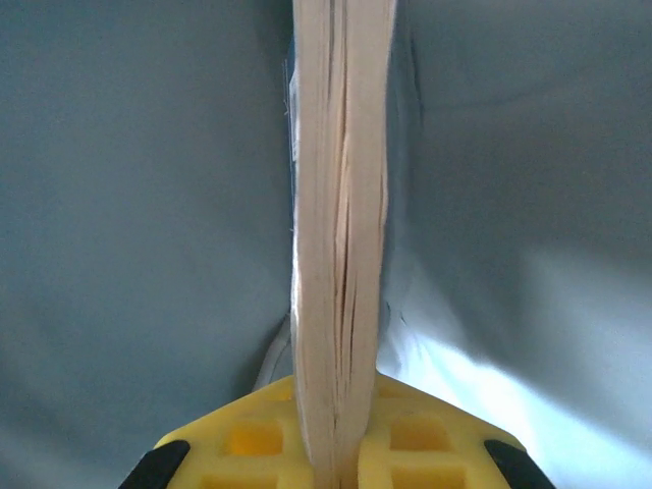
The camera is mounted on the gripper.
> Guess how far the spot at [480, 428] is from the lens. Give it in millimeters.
65 millimetres
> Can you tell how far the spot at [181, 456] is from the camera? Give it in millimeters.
59 millimetres
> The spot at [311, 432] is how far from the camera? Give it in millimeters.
63 millimetres
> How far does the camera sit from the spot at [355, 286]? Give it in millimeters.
62 millimetres
